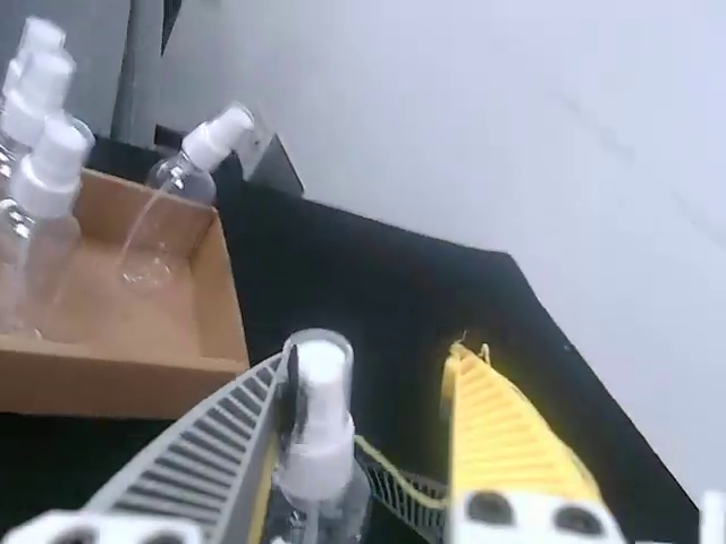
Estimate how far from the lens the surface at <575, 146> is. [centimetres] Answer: 77.4 cm.
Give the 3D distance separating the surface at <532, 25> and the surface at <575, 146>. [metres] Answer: 0.223 m.
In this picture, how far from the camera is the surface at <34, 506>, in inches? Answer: 9.6 in.
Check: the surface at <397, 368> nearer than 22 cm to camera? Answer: No.
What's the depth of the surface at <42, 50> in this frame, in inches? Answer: 9.8 in.
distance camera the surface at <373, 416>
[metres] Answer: 0.411 m.
